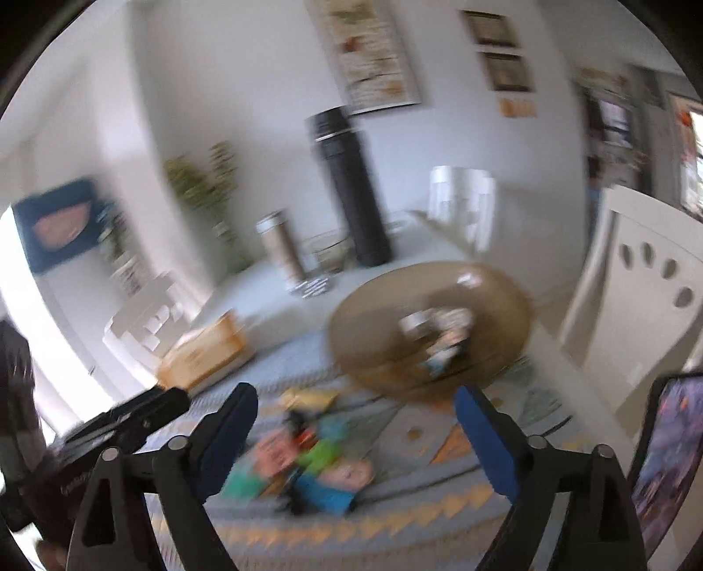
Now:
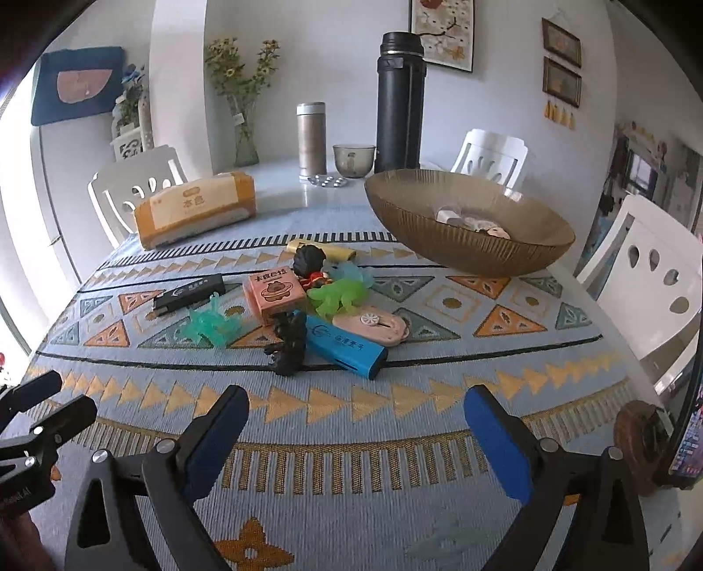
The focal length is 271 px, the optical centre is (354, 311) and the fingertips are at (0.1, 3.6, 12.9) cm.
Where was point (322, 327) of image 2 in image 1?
[311, 485]
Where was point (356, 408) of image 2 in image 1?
[338, 537]
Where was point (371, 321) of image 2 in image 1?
[345, 474]
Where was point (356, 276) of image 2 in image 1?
[332, 433]
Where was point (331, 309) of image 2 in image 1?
[317, 467]
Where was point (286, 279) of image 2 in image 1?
[282, 445]
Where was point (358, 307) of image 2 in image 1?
[337, 460]
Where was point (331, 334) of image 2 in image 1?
[318, 489]
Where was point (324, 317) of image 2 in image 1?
[313, 473]
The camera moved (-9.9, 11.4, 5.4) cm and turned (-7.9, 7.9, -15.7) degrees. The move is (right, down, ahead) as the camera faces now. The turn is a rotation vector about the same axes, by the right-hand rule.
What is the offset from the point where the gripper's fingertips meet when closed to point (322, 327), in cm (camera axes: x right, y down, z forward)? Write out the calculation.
In image 1: (311, 485)
Lens distortion: too large to triangulate
Depth by eye ~ 19.9 cm
Right of the camera = (x - centre x) * depth / focal length = (322 - 354) * 19.9 / 271 = -2.3 cm
Down from the camera = (y - centre y) * depth / focal length = (327 - 311) * 19.9 / 271 = 1.2 cm
From the fingertips = (right, down, depth) - fingertips = (-2.3, 1.2, 19.9) - (0.1, 3.6, 12.9) = (-2.4, -2.4, 7.0) cm
Would the fingertips close on that exact spot? no
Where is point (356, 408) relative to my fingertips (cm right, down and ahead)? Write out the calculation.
In image 1: (338, 537)
Lens distortion: too large to triangulate
Depth by eye ~ 16.2 cm
Right of the camera ~ 0.2 cm
Down from the camera ~ 6.0 cm
From the fingertips = (right, down, depth) - fingertips = (0.2, 6.0, 16.2) - (0.1, 3.6, 12.9) = (0.1, 2.4, 3.3) cm
Would the fingertips close on that exact spot? no
